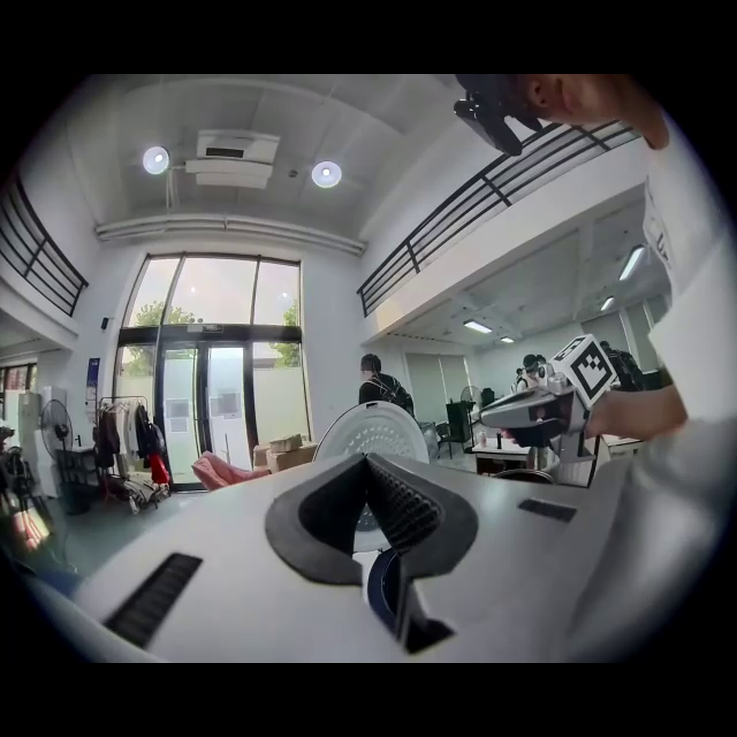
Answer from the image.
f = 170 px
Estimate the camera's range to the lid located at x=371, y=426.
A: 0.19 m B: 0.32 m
B
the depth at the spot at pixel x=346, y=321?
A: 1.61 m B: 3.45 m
B
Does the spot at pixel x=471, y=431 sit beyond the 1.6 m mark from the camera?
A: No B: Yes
B
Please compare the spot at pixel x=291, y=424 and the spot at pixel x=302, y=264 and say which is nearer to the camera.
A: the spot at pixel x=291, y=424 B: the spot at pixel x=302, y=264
A
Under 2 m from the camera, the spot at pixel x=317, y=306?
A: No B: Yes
A
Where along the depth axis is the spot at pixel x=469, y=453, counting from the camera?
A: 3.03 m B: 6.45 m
A
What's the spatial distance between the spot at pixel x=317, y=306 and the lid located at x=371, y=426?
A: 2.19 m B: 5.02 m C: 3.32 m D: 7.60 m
C
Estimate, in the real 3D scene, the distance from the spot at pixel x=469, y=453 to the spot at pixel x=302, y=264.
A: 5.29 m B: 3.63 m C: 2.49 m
A
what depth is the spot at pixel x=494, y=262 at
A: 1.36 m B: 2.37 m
A
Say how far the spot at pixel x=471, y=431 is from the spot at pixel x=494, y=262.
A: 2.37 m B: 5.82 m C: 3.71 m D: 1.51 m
C
